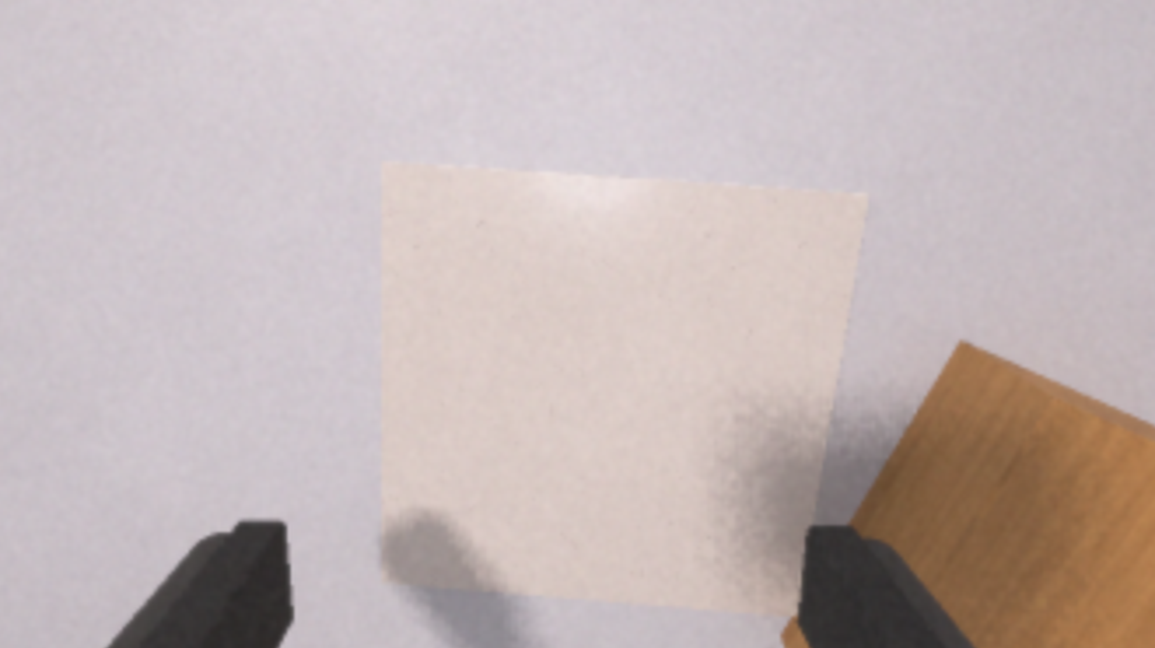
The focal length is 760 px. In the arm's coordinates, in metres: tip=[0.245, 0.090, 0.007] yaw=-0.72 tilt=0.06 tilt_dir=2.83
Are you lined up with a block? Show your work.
Block: at (1048, 541)
Going straight down, the gripper lands at: (559, 453)
Offset right in the picture: about 0.082 m
Offset up in the picture: about 0.001 m
Picture right, in the arm's axes = (cos(yaw), sin(yaw)) = (cos(-0.72), sin(-0.72)) = (0.752, -0.659)
Picture up, in the arm's axes = (-sin(yaw), cos(yaw)) = (0.659, 0.752)
Move = offset right * picture right + offset up * picture up = 0.082 * (0.752, -0.659) + 0.001 * (0.659, 0.752) = (0.062, -0.053) m
Goal = tip + move = (0.245, 0.090) + (0.062, -0.053) = (0.307, 0.037) m
Distance to move = sqrt(0.062^2 + (-0.053)^2) = 0.082 m
Lined up (within 0.02 m)? 0.082 >= 0.02, so no
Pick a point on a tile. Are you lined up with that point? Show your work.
Tile: at (607, 383)
Going straight down, the gripper lands at: (559, 453)
Offset right in the picture: about 0.009 m
Offset up in the picture: about 0.015 m
Picture right, in the arm's axes = (cos(yaw), sin(yaw)) = (cos(-0.72), sin(-0.72)) = (0.752, -0.659)
Picture up, in the arm's axes = (-sin(yaw), cos(yaw)) = (0.659, 0.752)
Move = offset right * picture right + offset up * picture up = 0.009 * (0.752, -0.659) + 0.015 * (0.659, 0.752) = (0.017, 0.005) m
Goal = tip + move = (0.245, 0.090) + (0.017, 0.005) = (0.262, 0.095) m
Distance to move = sqrt(0.017^2 + 0.005^2) = 0.018 m
Lined up (within 0.02 m)? 0.018 < 0.02, so yes
